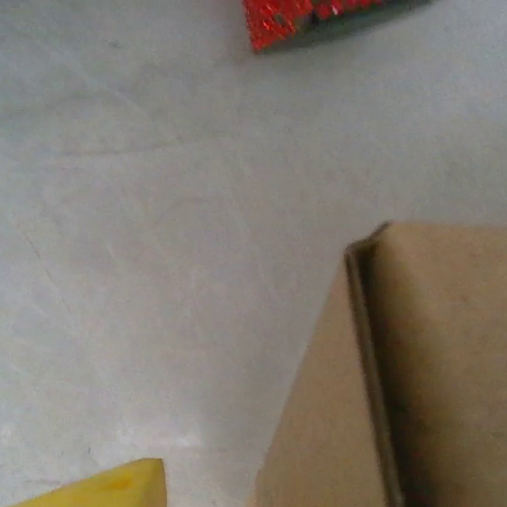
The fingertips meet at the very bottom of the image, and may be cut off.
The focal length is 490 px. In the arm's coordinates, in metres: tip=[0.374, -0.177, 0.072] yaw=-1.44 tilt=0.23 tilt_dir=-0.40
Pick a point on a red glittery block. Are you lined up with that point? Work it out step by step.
Red glittery block: pixel (274, 19)
Spot straight below the gripper: (206, 376)
Offset right in the image: about 0.012 m
Offset up in the image: about 0.085 m
Image right, in the arm's axes = (cos(yaw), sin(yaw)) = (cos(-1.44), sin(-1.44)) = (0.130, -0.991)
Image up, in the arm's axes = (-sin(yaw), cos(yaw)) = (0.991, 0.130)
Move = offset right * image right + offset up * image up = 0.012 * (0.130, -0.991) + 0.085 * (0.991, 0.130) = (0.086, -0.001) m
Goal = tip + move = (0.374, -0.177) + (0.086, -0.001) = (0.460, -0.178) m
Distance to move = sqrt(0.086^2 + (-0.001)^2) = 0.086 m
Lined up (within 0.02 m)? 0.086 >= 0.02, so no
